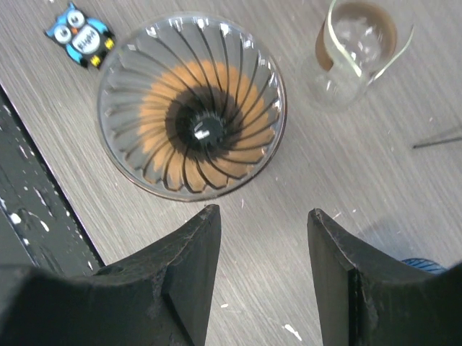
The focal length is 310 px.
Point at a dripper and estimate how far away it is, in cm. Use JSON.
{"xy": [255, 94], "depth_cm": 20.5}
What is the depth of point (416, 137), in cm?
39.3
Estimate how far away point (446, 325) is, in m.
0.041
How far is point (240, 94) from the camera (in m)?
0.221
